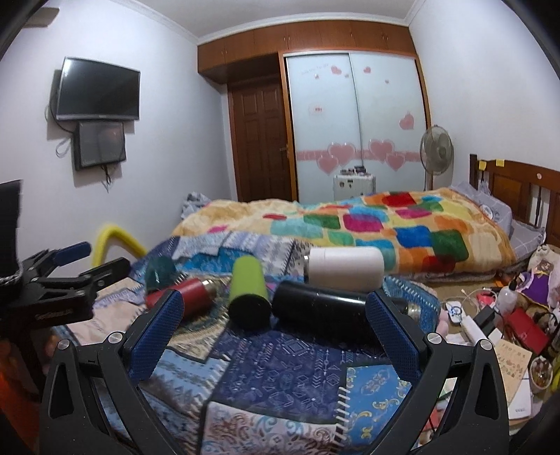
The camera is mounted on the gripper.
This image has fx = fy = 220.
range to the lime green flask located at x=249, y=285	0.32 meters.
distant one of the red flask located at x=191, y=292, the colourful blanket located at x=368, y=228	The colourful blanket.
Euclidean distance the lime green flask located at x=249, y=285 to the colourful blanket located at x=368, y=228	0.61 meters.
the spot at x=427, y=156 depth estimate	1.34 meters.
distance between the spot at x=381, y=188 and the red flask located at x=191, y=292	2.16 meters.
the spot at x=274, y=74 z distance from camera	2.36 meters.
